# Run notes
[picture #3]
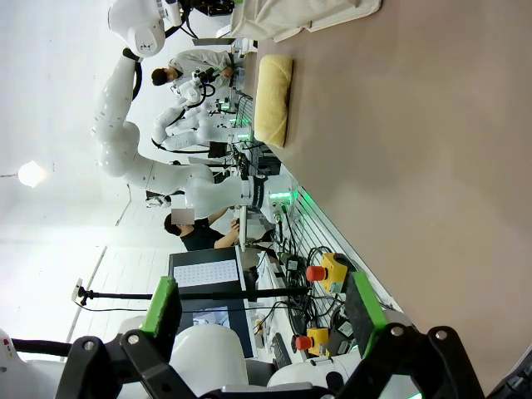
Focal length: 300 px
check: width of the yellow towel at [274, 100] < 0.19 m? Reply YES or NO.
YES

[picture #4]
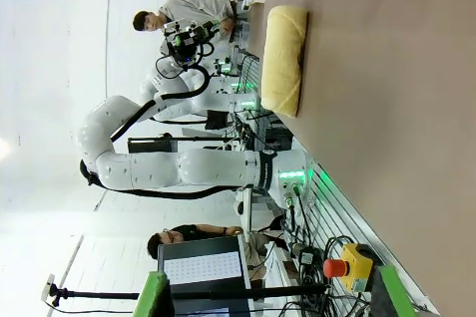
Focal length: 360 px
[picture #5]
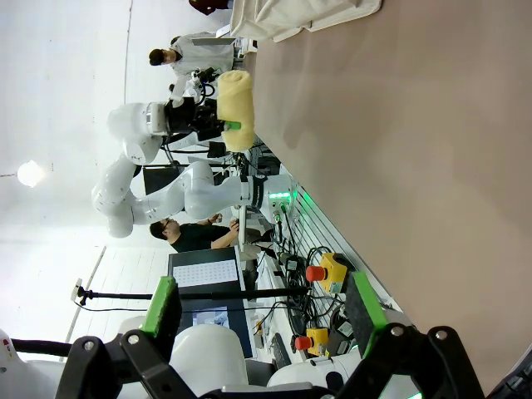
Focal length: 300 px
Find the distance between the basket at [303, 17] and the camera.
0.405 m

